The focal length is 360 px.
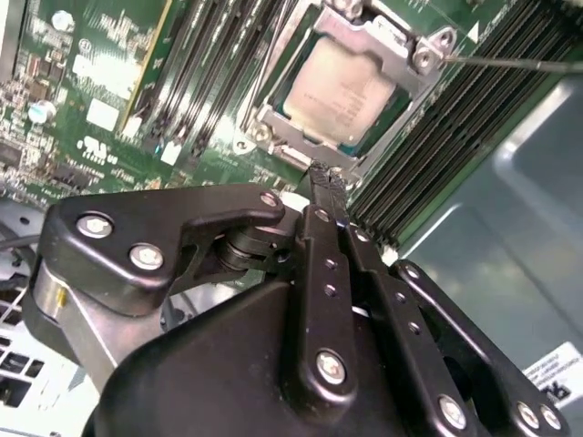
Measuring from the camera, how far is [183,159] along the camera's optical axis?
0.177 m

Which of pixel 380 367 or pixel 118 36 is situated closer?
pixel 380 367

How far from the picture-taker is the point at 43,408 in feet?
0.629

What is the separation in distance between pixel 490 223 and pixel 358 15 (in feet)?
0.387

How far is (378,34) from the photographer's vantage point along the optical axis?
0.513 feet

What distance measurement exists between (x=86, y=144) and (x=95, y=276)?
0.483 feet

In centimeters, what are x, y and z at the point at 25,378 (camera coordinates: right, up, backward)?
(-14.6, -8.9, -19.8)

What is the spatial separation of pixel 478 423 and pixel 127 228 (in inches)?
3.07

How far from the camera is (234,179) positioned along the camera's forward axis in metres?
0.202

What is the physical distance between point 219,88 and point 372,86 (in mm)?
72

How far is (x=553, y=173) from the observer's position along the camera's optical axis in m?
0.165

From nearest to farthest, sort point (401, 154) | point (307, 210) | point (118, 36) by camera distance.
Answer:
point (307, 210)
point (118, 36)
point (401, 154)

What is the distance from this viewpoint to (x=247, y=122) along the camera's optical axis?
7.08 inches

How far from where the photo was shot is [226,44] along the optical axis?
0.524 ft

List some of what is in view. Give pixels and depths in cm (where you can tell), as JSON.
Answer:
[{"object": "thin locking lever", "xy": [511, 62]}, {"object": "silver cpu cover", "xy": [277, 124], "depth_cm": 17.9}]

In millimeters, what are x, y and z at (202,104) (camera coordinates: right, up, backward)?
(-42, 54, -174)

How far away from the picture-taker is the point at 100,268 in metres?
0.064

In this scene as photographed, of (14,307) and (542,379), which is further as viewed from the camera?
(14,307)
